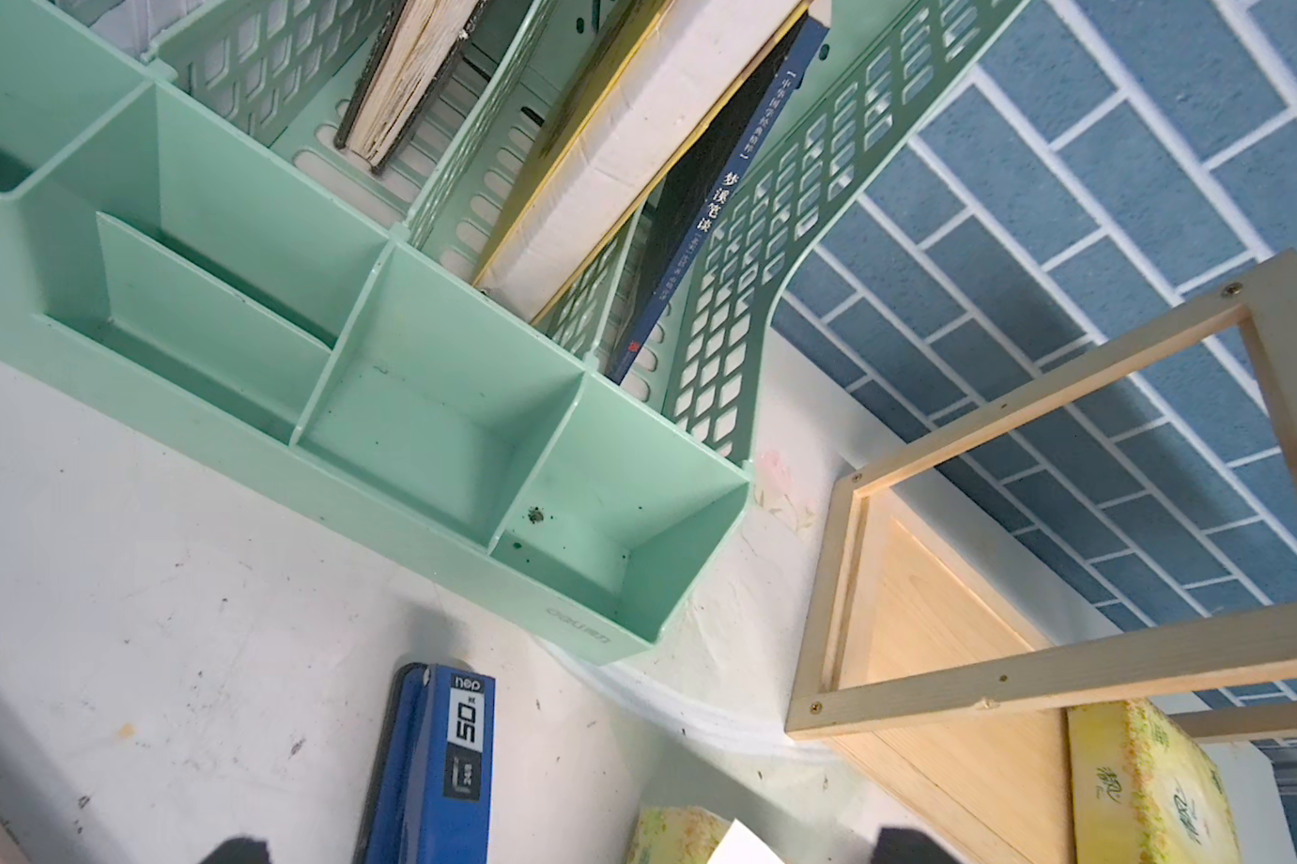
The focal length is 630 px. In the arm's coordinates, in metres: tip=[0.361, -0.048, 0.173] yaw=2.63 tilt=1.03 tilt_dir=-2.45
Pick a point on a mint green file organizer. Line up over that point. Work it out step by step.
Mint green file organizer: at (112, 215)
Going straight down, the gripper lands at: (331, 830)
Error right in the image ≈ -0.106 m
Error up in the image ≈ 0.169 m
Image right, in the arm's axes = (cos(yaw), sin(yaw)) = (cos(2.63), sin(2.63)) = (-0.872, 0.490)
Image up, in the arm's axes = (-sin(yaw), cos(yaw)) = (-0.490, -0.872)
Move = error right × image right + error up × image up = -0.106 × (-0.872, 0.490) + 0.169 × (-0.490, -0.872) = (0.010, -0.199) m
Goal = tip + move = (0.361, -0.048) + (0.010, -0.199) = (0.371, -0.247) m
Distance to move = √(0.010² + (-0.199)²) = 0.199 m
Lined up before the move (within 0.02 m)? 0.199 ≥ 0.02, so no
